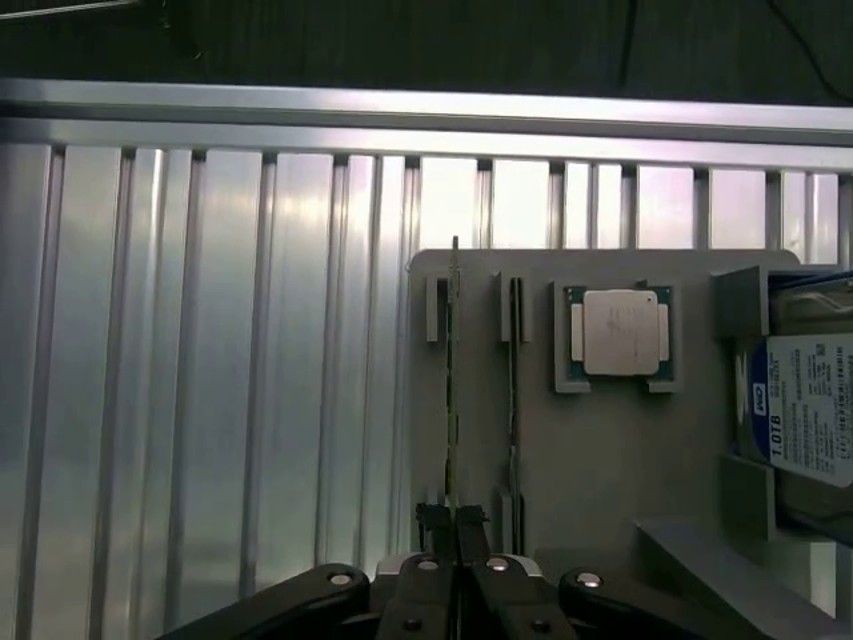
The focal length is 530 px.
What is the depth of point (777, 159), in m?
0.288
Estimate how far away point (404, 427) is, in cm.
28.3
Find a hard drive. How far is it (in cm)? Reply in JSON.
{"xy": [807, 415], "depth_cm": 21.8}
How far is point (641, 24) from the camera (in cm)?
115.7
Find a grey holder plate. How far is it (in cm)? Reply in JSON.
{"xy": [600, 454], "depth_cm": 27.3}
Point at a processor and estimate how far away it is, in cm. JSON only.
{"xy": [619, 334], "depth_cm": 26.2}
